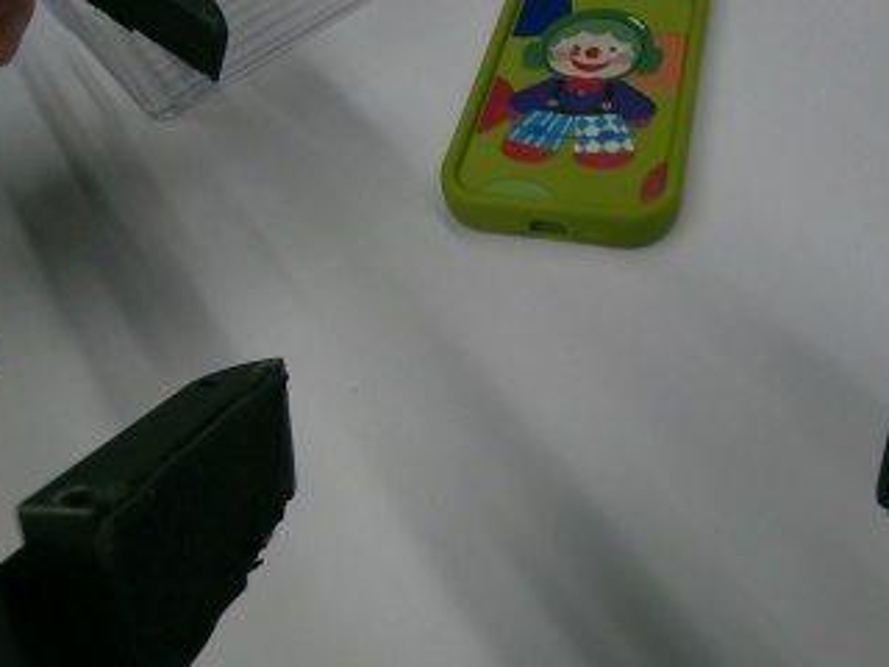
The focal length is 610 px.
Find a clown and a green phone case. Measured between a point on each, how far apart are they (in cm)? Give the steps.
Clown: at (595, 48), depth ~ 21.1 cm
Green phone case: at (568, 157), depth ~ 19.0 cm
Gap across the image ~ 4.6 cm
Depth gap = 21.1 - 19.0 = 2.1 cm
Total distance = sqrt(gap across the image**2 + depth gap**2) = sqrt(4.6**2 + 2.1**2) = 5.1 cm
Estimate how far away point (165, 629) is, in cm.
6.0
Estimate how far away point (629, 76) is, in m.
0.203
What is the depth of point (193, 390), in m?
0.077
